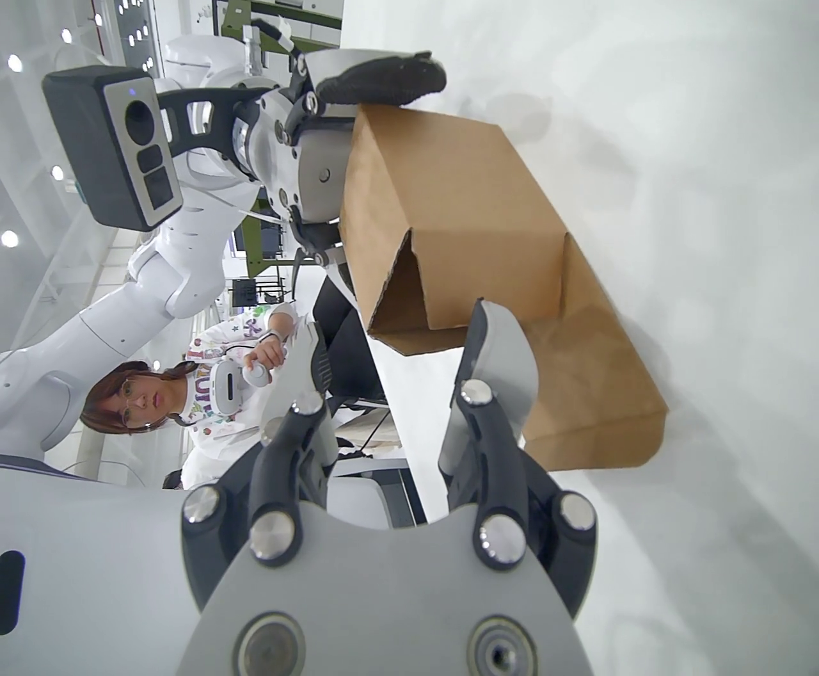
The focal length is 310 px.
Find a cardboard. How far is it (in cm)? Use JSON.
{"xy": [448, 221], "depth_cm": 11.2}
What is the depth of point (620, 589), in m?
0.12
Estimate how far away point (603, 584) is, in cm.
13.0
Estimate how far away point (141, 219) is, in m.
0.14
